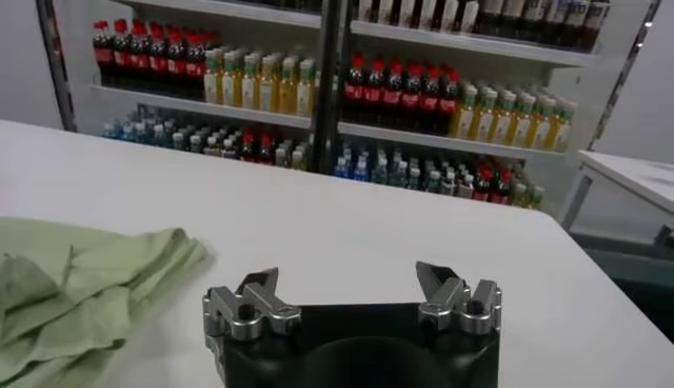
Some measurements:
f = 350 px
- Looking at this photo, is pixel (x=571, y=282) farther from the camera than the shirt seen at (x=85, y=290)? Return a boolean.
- True
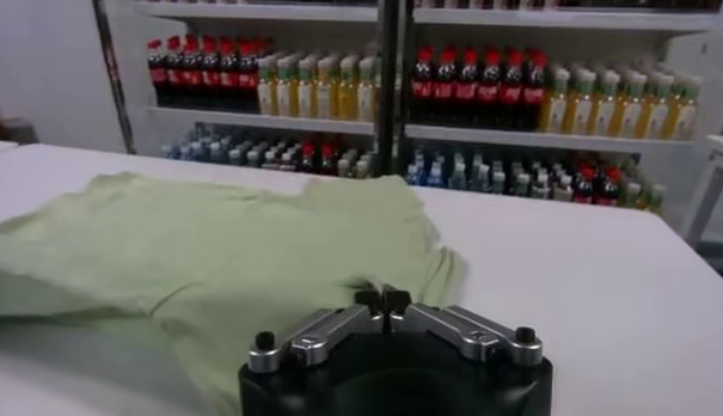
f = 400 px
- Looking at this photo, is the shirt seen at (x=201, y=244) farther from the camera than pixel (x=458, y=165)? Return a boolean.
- False
